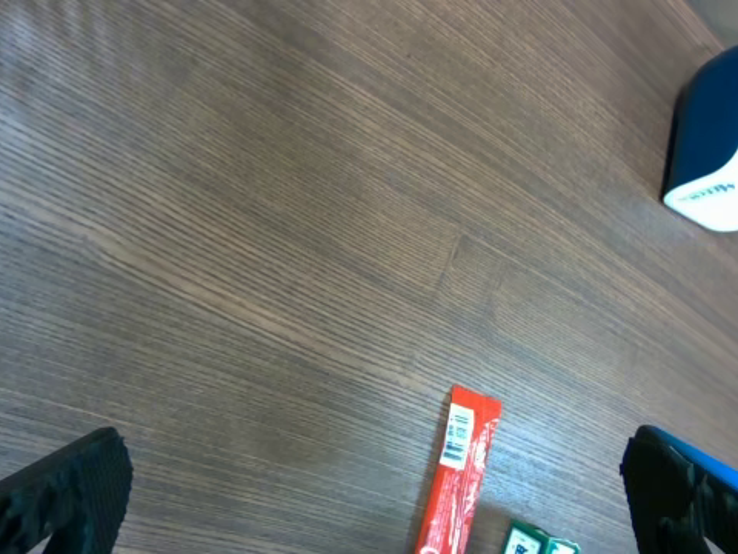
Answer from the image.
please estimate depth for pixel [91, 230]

20.7 cm

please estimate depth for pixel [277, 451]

23.5 cm

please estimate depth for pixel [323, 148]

25.4 cm

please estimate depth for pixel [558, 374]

31.4 cm

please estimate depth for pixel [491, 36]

30.8 cm

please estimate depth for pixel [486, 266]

29.4 cm

